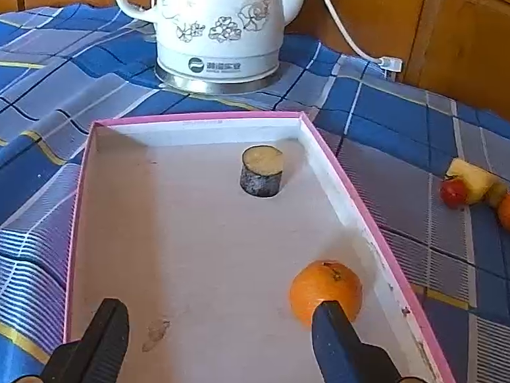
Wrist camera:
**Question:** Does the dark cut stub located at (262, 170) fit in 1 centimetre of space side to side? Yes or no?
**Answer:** No

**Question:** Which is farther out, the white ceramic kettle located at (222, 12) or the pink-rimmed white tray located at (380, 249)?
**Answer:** The white ceramic kettle

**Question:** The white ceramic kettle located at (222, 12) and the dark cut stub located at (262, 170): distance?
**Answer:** 19.0 centimetres

